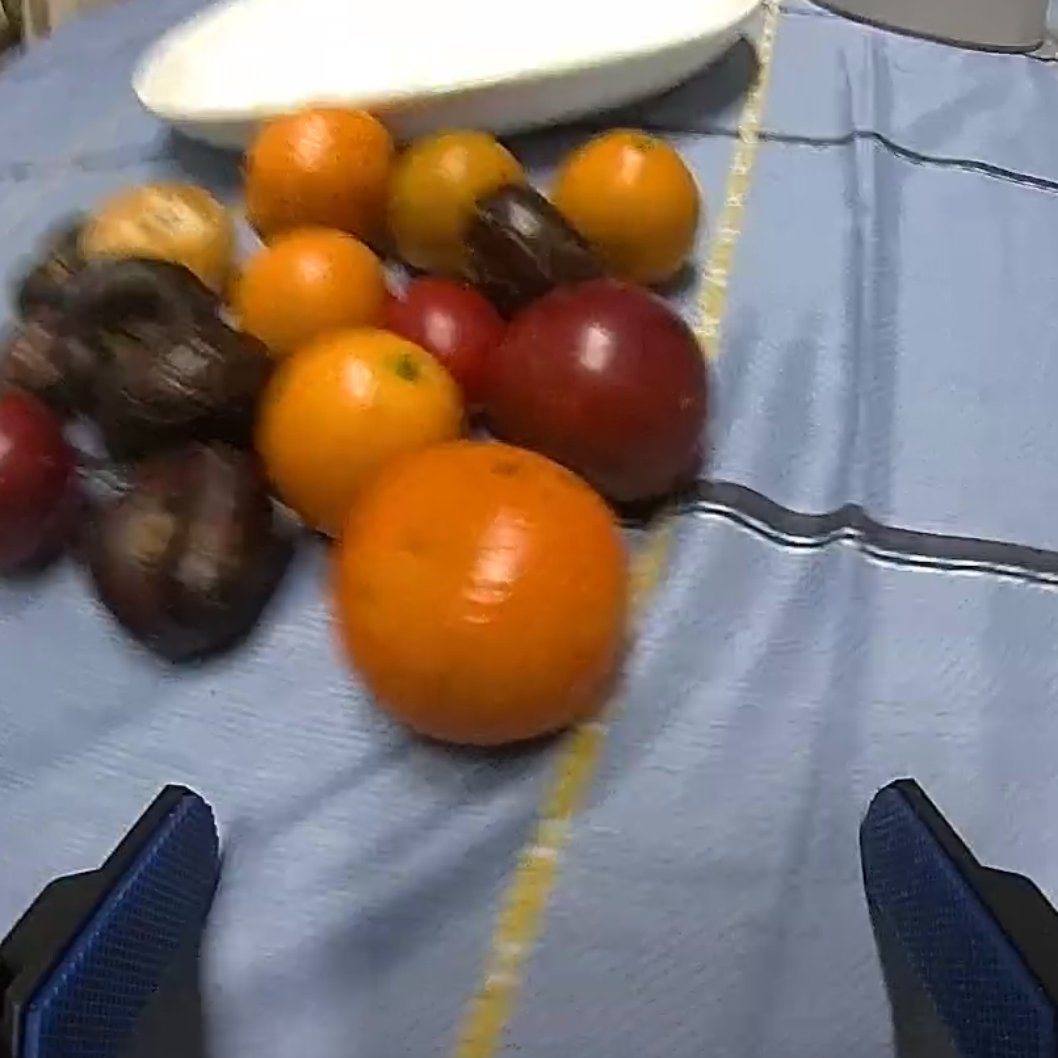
In terms of distance to the camera, which is greater: the white plate or the small yellow fruit at <168, 223>? Use a full sentence.
Of the white plate and the small yellow fruit at <168, 223>, the one farther from the camera is the white plate.

Teleop here, how wide is the orange at <474, 561> so I can set the jaws, in centimeters? Use a full sentence.
To grasp the orange at <474, 561>, the gripper must open about 4.2 cm.

How far into the scene is the orange at <474, 561>, counting from the camera, in centimeters? Use a full sentence.
The depth at the orange at <474, 561> is 10.5 cm.

